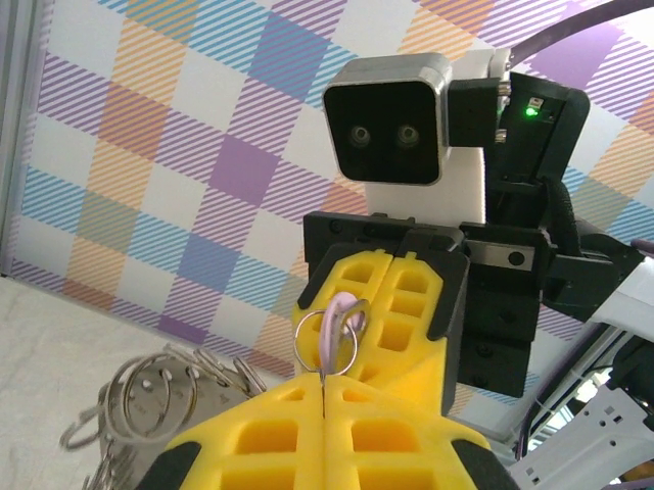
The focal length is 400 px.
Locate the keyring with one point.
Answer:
(153, 403)

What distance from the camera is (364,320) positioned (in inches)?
4.84

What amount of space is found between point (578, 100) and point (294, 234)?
1.605ft

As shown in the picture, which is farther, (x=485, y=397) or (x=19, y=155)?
(x=485, y=397)

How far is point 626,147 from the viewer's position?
59.3cm

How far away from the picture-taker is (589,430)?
1.326ft

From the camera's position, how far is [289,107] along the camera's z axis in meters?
0.578

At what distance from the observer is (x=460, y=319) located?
135 mm

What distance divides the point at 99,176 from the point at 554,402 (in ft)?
2.926

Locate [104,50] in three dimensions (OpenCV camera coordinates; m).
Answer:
(-0.299, -0.271, 0.549)

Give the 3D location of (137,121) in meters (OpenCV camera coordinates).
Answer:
(-0.271, -0.184, 0.589)

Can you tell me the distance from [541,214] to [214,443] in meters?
0.227

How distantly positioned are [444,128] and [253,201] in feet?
1.711

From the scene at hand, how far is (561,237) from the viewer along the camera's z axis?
228 mm

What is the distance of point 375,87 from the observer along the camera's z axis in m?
0.134

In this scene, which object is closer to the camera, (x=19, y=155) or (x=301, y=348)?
(x=301, y=348)

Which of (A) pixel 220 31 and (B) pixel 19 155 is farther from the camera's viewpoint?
(B) pixel 19 155

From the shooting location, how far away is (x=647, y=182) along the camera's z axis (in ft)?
2.017
